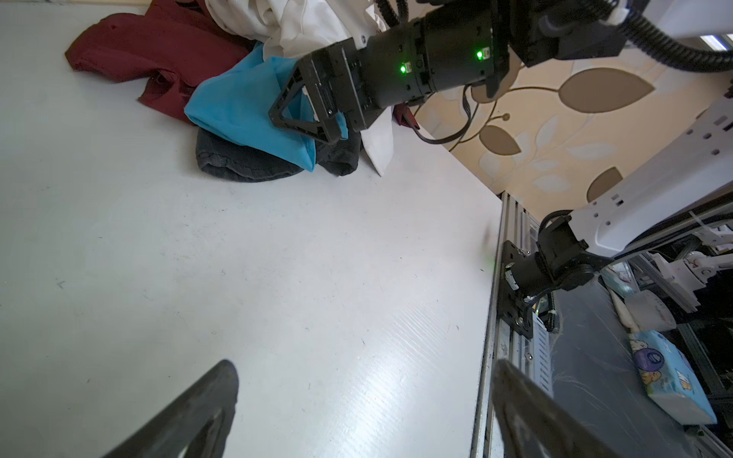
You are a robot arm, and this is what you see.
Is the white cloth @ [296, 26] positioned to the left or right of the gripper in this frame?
Left
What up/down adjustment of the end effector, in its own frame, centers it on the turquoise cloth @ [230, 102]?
Up by 7.7cm
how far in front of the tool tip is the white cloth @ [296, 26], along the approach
Approximately 33.0cm
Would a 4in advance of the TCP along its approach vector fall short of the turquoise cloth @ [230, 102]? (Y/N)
Y
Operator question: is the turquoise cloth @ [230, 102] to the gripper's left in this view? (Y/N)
Y
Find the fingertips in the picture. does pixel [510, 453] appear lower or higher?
Lower
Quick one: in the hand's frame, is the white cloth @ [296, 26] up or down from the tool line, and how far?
Up by 15.5cm
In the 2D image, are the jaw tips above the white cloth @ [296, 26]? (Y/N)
N
